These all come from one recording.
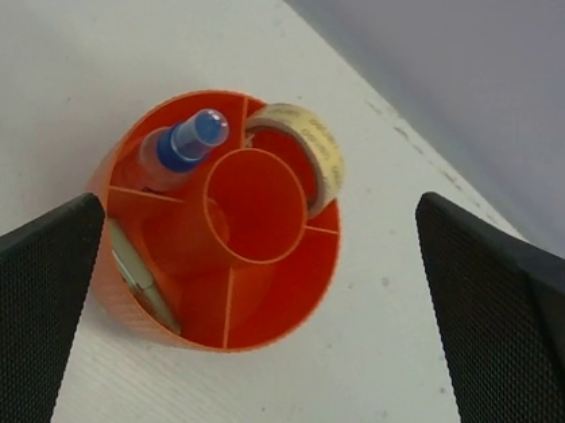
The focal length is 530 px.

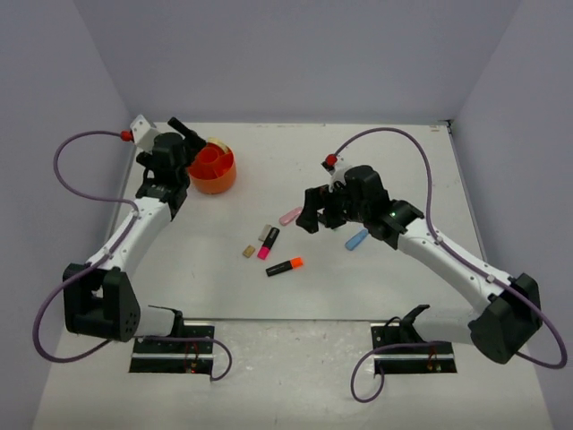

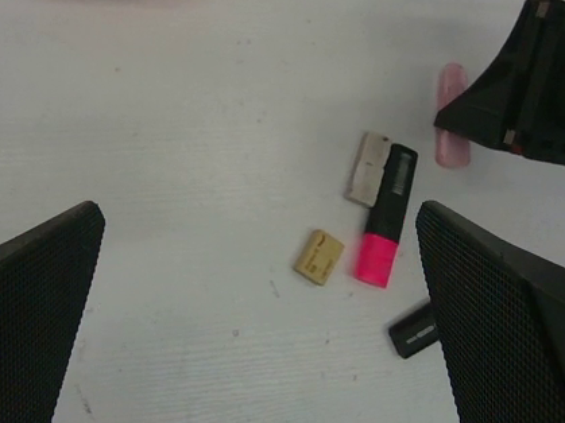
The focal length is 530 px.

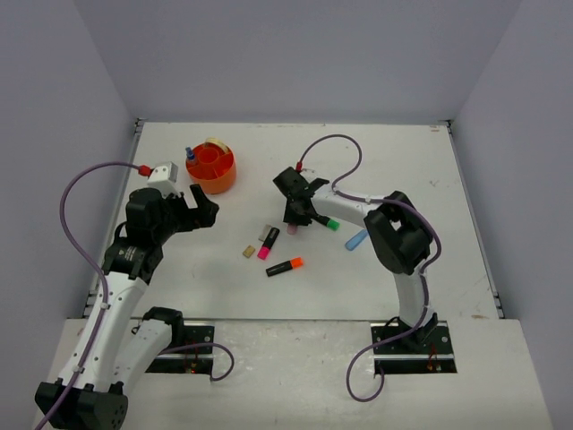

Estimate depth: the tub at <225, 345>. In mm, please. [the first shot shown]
270 mm
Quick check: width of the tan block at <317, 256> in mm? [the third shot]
25 mm
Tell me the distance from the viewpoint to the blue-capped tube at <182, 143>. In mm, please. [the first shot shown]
239 mm
